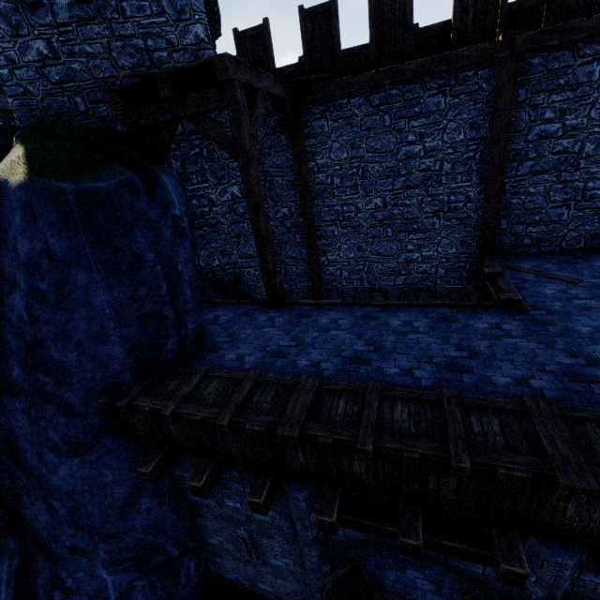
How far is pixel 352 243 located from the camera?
32.0ft

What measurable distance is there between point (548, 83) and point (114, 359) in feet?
35.4

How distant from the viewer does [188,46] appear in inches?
289

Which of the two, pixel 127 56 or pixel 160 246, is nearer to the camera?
pixel 160 246

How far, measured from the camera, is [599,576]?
3436 millimetres

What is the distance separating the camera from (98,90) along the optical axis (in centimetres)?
730

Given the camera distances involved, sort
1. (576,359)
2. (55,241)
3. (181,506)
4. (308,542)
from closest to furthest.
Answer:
(576,359) → (308,542) → (55,241) → (181,506)

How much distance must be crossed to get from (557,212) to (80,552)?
510 inches

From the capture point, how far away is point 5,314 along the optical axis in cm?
542

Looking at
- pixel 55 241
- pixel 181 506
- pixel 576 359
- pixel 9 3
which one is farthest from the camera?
pixel 9 3

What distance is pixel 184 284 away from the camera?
602cm

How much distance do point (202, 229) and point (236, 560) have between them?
8303 millimetres

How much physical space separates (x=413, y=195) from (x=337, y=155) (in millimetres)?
2510

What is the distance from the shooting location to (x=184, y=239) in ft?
20.2

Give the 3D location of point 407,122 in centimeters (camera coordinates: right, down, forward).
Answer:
(282, -467, 788)

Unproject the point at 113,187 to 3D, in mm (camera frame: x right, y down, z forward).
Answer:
(-3371, -2046, 5434)

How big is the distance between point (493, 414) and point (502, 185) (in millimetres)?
6595

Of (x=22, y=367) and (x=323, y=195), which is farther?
(x=323, y=195)

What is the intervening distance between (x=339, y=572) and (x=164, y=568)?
4.20m

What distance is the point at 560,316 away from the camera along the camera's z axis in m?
5.45

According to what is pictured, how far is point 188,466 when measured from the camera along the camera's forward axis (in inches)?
209

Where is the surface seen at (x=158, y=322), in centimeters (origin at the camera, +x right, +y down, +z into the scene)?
(-265, 41, 564)

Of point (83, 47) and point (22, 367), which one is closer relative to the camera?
point (22, 367)
